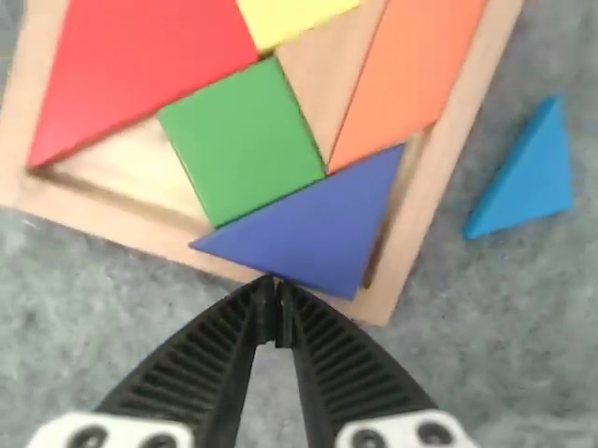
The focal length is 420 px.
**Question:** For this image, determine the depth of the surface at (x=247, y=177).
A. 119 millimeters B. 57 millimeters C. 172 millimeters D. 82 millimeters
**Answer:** A.

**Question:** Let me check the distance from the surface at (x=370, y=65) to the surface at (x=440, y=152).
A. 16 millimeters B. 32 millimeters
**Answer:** B.

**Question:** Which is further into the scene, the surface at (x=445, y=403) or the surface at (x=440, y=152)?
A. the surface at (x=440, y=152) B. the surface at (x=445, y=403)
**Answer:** B.

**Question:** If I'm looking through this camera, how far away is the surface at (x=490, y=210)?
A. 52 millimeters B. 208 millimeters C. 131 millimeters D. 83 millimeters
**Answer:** C.

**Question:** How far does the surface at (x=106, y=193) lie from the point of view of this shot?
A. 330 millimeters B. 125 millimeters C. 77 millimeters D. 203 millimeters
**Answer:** B.

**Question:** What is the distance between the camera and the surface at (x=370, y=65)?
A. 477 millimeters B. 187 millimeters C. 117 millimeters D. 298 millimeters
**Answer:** C.

